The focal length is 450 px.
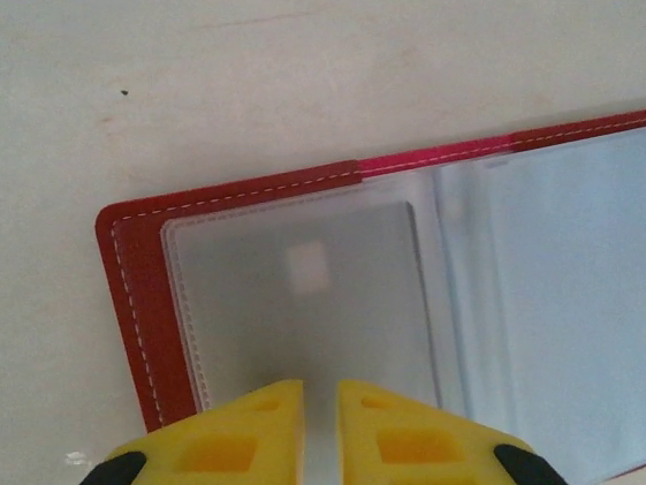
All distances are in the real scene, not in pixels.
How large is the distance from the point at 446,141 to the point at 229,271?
62mm

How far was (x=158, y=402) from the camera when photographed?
103 millimetres

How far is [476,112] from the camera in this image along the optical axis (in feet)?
0.379

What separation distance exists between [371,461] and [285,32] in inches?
3.46

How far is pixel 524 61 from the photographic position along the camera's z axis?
4.62 inches

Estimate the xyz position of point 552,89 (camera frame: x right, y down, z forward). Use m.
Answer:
(0.061, -0.041, 0.120)

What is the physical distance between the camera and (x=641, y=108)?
0.128 metres

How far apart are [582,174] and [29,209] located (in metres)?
0.137

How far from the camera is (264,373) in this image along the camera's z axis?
10.8 cm

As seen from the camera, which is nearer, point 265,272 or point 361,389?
point 361,389

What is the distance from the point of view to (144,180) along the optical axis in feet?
0.318

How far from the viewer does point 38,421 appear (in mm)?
97

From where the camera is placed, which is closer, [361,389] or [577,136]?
[361,389]

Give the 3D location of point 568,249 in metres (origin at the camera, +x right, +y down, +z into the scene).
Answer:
(0.068, 0.002, 0.127)

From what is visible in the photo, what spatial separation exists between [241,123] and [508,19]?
74 mm

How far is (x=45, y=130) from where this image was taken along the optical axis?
9.1 centimetres
